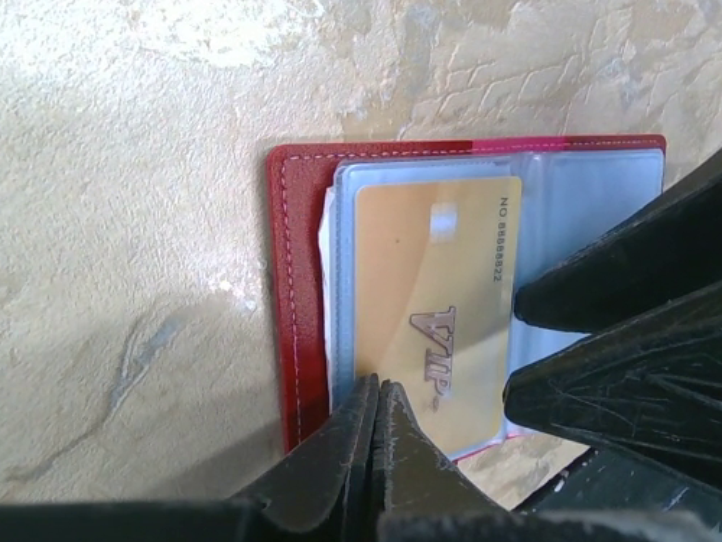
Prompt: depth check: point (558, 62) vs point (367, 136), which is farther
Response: point (558, 62)

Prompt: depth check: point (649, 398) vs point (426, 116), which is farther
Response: point (426, 116)

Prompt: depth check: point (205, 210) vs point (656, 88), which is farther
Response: point (656, 88)

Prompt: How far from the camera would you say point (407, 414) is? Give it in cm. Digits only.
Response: 11.5

